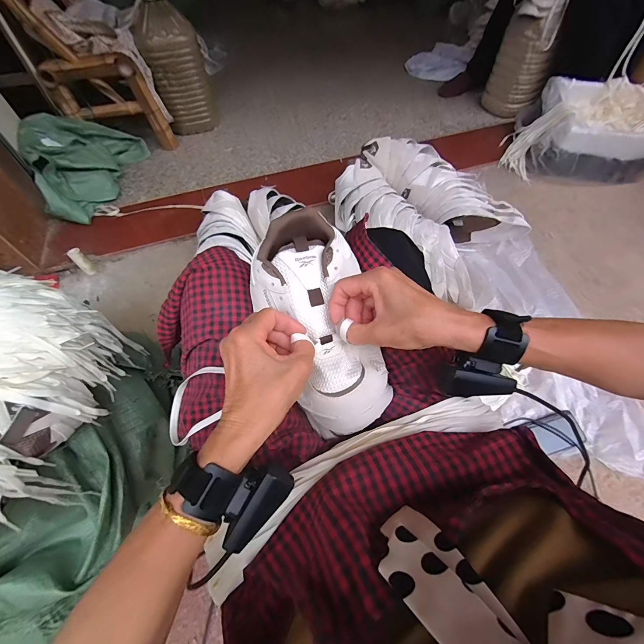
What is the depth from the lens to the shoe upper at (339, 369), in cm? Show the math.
Edges: (274, 220), (371, 424)
Actual span across the view: about 26.7 cm
Span in pixels = sqrt((371 - 274)^2 + (424 - 220)^2) = 226 px
Focal length: about 310 px
Depth = focal length * actual span / span in pixels = 310 * 26.7 / 226 = 36.6 cm
